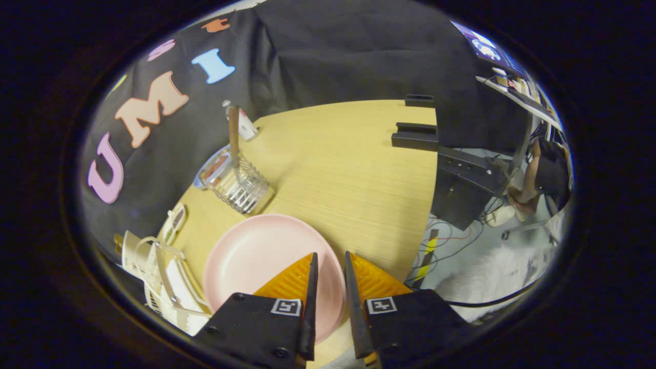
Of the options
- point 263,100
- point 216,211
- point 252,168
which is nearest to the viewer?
point 252,168

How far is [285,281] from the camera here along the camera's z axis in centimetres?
9.2

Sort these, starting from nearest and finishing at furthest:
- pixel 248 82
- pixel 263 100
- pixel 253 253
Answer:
1. pixel 253 253
2. pixel 248 82
3. pixel 263 100

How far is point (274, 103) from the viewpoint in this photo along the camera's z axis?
86.9 cm

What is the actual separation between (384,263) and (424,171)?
146 mm

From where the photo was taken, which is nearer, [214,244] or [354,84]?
[214,244]

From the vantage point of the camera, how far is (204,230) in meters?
0.296

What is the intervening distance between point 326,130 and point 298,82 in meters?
0.786

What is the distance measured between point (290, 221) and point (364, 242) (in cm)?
8.7

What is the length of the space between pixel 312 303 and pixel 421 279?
81.6cm

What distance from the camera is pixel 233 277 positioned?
6.82 inches

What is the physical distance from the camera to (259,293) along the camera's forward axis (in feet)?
0.242

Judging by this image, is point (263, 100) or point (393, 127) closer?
point (393, 127)

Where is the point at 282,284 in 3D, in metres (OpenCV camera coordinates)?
(-0.032, 0.068, 0.089)

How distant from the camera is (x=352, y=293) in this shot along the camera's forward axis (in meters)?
0.077

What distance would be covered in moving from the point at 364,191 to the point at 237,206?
0.629ft

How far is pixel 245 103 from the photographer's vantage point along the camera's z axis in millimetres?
718

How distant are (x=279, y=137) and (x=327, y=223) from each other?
39.6cm

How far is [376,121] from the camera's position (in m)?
0.339

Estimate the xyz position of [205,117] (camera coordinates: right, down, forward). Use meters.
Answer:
(-0.623, -0.423, 0.572)

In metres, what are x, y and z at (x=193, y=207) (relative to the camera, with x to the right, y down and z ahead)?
(-0.448, 0.059, 0.406)

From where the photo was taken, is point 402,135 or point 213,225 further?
point 213,225

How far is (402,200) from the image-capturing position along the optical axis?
0.185 m
